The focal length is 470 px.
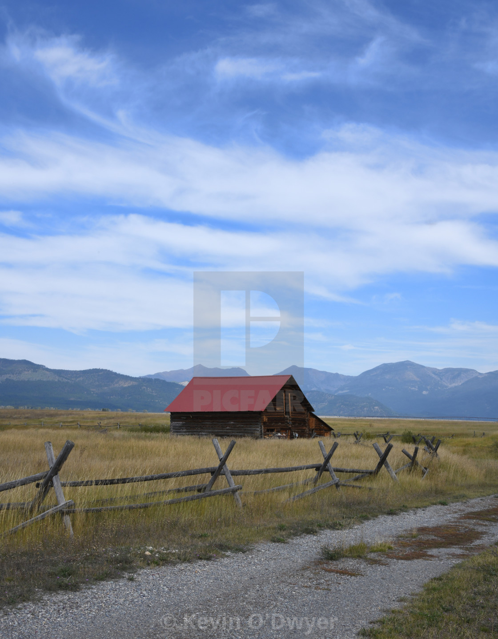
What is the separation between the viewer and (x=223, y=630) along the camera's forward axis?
4734mm

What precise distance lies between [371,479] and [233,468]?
4.70 metres

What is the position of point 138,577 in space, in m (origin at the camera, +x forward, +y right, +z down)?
(6.23, -1.47, 3.45)

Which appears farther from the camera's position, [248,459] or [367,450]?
[367,450]

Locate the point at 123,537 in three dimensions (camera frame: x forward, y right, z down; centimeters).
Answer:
(778, -210, 364)

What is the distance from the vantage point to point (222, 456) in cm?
1061

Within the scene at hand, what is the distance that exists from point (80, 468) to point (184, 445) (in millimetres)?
10107

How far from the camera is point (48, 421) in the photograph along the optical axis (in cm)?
6250

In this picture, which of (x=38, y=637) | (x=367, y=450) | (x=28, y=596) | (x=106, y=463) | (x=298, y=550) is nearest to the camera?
(x=38, y=637)

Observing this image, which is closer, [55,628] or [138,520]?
[55,628]

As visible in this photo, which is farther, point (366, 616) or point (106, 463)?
point (106, 463)

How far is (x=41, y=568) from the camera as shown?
6094 mm

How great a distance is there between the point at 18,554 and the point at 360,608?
15.5ft

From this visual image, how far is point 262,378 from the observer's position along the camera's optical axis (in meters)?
39.6

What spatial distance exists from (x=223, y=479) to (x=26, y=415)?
7890 centimetres

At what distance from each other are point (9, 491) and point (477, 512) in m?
11.2

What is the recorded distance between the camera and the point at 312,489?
39.3 feet

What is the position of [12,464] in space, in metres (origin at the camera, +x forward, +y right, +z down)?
(13.70, -6.96, 4.26)

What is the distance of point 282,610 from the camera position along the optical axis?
5285 mm

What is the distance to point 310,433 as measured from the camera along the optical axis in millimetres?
40094

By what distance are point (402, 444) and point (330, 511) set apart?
16.2 metres

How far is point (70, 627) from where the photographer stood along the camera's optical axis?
4719mm

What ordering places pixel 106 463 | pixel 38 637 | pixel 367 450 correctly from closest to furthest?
pixel 38 637 < pixel 106 463 < pixel 367 450
